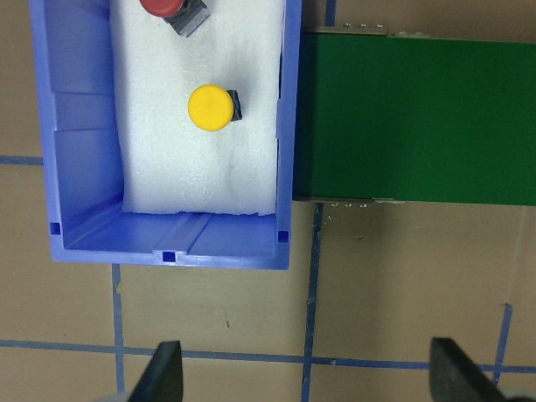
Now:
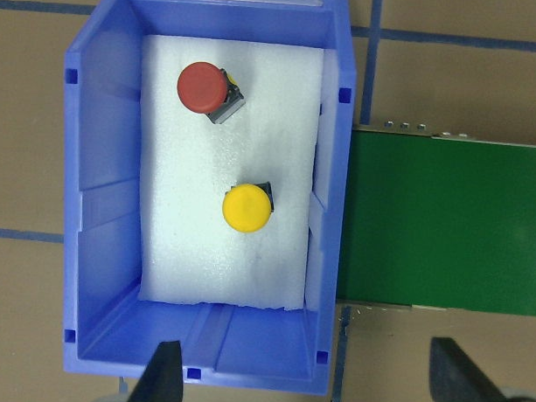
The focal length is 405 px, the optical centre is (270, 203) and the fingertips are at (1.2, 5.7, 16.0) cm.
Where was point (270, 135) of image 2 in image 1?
[236, 47]
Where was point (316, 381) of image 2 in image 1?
[279, 257]
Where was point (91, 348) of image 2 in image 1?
[77, 242]
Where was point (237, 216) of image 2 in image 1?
[202, 114]
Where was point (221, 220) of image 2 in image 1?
[192, 130]
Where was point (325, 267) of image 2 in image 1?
[281, 152]
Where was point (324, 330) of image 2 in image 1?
[284, 212]
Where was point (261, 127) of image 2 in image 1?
[226, 38]
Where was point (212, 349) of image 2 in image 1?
[186, 240]
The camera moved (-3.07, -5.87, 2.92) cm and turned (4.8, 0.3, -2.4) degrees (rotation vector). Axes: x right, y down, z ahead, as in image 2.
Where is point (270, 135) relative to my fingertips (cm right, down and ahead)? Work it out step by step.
Same point in image 1: (236, 47)
Lens distortion: small
Without the rotation = (236, 47) rotated by (-4.8, -0.3, 2.4) degrees = (241, 83)
Disparity in y = 83 - 135 = -52 px
Pixels from centre = 83 - 203 = -120 px
Depth = (focal length * move down - pixels from centre * move ahead) / disparity = (405 * (-5.87) - (-120) * 2.92) / (-52) = (-2377.35 - (-350.4)) / (-52) = -2026.95 / (-52) = 39.0 cm
Right of the camera = (x - centre x) * depth / focal length = (270 - 270) * 39.0 / 405 = 0.0 cm
Down from the camera = (y - centre y) * depth / focal length = (135 - 203) * 39.0 / 405 = -6.5 cm
From the fingertips = (right, down, depth) - fingertips = (0.0, -6.5, 39.0) - (1.2, 5.7, 16.0) = (-1.2, -12.2, 23.0) cm
Would closing now pinch that exact spot? no
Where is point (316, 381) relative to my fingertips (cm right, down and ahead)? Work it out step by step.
Same point in image 1: (279, 257)
Lens distortion: small
Without the rotation = (279, 257) rotated by (-4.8, -0.3, 2.4) degrees = (274, 292)
Disparity in y = 292 - 381 = -89 px
Pixels from centre = 292 - 203 = 89 px
Depth = (focal length * move down - pixels from centre * move ahead) / disparity = (405 * (-5.87) - 89 * 2.92) / (-89) = (-2377.35 - 259.88) / (-89) = -2637.23 / (-89) = 29.6 cm
Right of the camera = (x - centre x) * depth / focal length = (316 - 270) * 29.6 / 405 = 3.4 cm
Down from the camera = (y - centre y) * depth / focal length = (381 - 203) * 29.6 / 405 = 13.0 cm
From the fingertips = (right, down, depth) - fingertips = (3.4, 13.0, 29.6) - (1.2, 5.7, 16.0) = (2.2, 7.3, 13.6) cm
Would closing now pinch that exact spot? no
